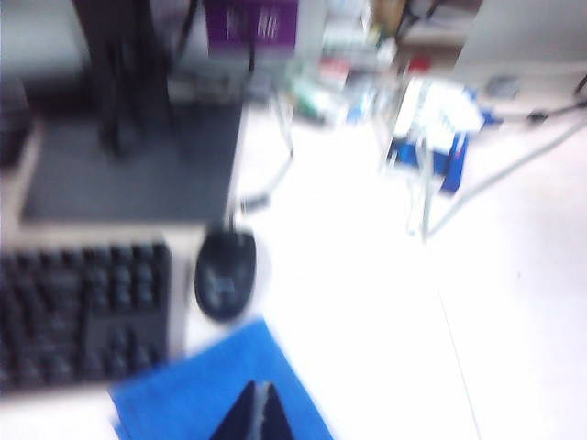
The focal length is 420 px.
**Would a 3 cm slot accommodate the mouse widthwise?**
No.

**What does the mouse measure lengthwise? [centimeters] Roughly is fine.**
Somewhere around 10 cm.

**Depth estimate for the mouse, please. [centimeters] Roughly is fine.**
Its depth is about 41 cm.

